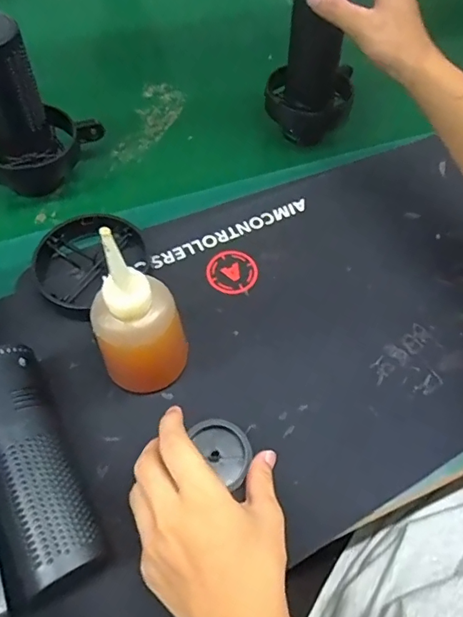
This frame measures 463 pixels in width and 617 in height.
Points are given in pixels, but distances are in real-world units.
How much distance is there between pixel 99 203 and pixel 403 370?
35.4 cm

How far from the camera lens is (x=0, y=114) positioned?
432 millimetres

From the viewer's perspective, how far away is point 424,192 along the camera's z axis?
1.683 feet

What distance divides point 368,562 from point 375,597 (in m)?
0.03

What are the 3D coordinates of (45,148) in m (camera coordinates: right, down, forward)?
(-0.175, -0.153, 0.463)

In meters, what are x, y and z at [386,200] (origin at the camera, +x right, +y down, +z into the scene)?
(0.171, -0.120, 0.514)

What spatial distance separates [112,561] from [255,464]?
115 millimetres

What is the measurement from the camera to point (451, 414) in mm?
407

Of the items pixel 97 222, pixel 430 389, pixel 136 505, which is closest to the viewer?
pixel 136 505

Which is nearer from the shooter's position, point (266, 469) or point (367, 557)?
point (266, 469)

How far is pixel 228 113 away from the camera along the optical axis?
58.6 cm

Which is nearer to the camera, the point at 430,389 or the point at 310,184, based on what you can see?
the point at 430,389

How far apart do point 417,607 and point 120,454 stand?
10.36 inches

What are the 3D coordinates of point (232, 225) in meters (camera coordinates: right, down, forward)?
(0.002, -0.085, 0.484)

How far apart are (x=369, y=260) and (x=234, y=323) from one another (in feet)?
0.51

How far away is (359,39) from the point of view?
16.48 inches

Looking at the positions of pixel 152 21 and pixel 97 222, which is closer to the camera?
pixel 97 222

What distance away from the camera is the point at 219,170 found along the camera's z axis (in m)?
0.54

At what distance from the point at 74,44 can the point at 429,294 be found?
0.79 meters

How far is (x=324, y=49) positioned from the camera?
44.4 centimetres

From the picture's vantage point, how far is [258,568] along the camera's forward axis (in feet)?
0.96

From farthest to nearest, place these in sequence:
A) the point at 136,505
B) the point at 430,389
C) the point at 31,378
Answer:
the point at 430,389 > the point at 31,378 > the point at 136,505

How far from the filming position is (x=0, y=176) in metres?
0.48
